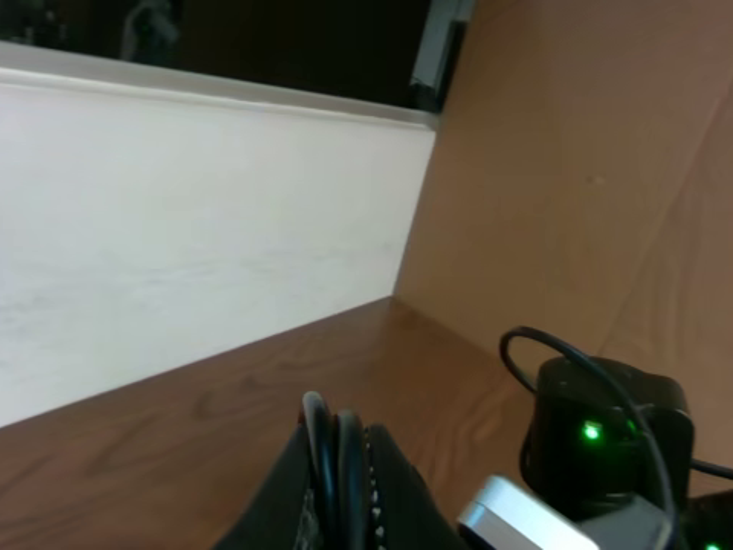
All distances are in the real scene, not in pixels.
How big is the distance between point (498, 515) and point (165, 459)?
0.46 m

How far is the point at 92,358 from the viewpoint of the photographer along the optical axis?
1.823ft

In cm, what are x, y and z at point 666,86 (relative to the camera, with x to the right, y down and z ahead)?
(43.0, -27.1, 73.0)

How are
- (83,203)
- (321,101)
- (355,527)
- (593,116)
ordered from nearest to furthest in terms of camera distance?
(355,527) → (83,203) → (321,101) → (593,116)

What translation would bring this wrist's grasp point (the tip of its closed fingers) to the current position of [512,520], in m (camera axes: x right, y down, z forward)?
(0.055, 0.049, 0.074)

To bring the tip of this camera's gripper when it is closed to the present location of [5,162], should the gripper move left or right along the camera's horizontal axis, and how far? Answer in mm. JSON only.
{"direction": "left", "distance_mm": 306}

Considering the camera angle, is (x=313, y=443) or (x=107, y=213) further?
(x=107, y=213)

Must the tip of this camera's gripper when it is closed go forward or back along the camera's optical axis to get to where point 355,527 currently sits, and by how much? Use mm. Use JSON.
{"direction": "back", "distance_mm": 20}

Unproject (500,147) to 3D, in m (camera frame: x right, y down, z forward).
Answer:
(0.235, -0.225, 0.888)

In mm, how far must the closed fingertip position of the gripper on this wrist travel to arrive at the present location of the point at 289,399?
609

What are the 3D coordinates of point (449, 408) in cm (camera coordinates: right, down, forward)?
(12.6, 20.3, 76.3)

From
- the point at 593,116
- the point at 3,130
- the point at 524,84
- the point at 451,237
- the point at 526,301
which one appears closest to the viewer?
the point at 3,130

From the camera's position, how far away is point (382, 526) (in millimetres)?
60

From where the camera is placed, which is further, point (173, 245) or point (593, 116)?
point (593, 116)

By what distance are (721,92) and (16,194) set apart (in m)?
0.86

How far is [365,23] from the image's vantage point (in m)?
0.79

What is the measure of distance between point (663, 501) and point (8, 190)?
52.0 cm

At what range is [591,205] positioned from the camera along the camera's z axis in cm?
81.5

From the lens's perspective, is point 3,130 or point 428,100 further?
point 428,100

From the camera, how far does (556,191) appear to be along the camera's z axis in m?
0.84

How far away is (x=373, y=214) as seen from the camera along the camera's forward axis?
0.90 meters

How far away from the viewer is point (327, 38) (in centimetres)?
74.5

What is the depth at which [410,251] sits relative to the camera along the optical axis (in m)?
1.04

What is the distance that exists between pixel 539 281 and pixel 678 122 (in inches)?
12.32

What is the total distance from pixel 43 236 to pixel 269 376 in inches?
14.10

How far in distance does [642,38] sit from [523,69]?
0.17 meters

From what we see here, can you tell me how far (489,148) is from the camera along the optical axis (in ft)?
2.95
